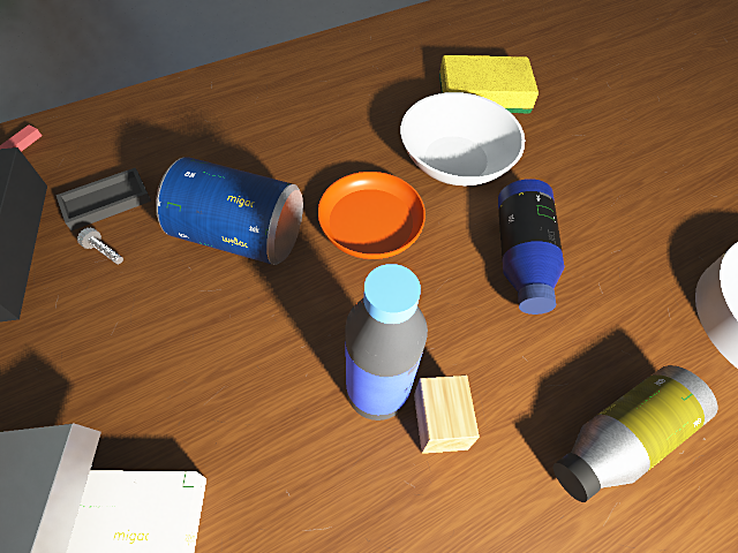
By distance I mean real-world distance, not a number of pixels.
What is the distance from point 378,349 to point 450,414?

0.102 m

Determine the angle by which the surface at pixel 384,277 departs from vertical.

90°

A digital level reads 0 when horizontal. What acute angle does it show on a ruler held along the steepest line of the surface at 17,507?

22°

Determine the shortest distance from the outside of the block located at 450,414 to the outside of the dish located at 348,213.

0.126 m

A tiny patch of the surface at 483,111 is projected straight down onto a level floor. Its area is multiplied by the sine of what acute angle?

27°

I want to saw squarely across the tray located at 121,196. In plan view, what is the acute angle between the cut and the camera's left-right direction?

56°

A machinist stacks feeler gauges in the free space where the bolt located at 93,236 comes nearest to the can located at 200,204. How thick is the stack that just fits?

0.046 m

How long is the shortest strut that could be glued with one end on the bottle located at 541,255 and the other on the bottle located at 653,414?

0.084 m

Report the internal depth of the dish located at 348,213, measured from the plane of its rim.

0.015 m

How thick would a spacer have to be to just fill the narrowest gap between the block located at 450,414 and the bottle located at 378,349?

0.004 m

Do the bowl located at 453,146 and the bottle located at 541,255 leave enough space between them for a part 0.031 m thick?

nope

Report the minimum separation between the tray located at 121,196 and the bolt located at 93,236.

0.019 m

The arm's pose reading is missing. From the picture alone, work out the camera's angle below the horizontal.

58°

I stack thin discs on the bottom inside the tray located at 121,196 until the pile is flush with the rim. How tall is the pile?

0.008 m

